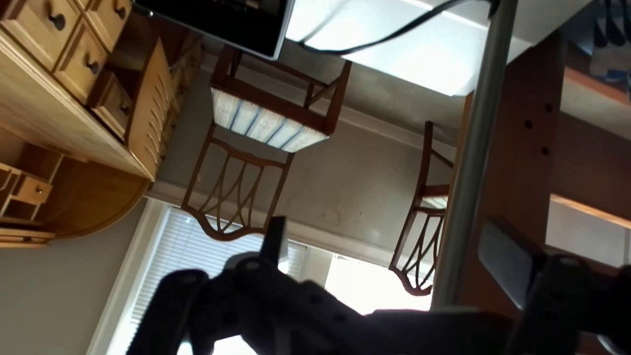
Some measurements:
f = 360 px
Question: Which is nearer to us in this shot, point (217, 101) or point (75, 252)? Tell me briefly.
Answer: point (217, 101)

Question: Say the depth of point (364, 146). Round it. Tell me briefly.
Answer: The camera is 1.9 m from point (364, 146).

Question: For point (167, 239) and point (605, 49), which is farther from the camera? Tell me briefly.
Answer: The more distant is point (167, 239).

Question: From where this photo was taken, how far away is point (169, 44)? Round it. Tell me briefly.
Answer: Around 1.4 m.

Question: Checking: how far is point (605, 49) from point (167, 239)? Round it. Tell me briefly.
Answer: ~1.7 m

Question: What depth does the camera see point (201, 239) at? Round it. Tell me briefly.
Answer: 1.7 m from the camera.

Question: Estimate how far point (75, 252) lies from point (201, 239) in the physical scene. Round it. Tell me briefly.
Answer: 0.5 m

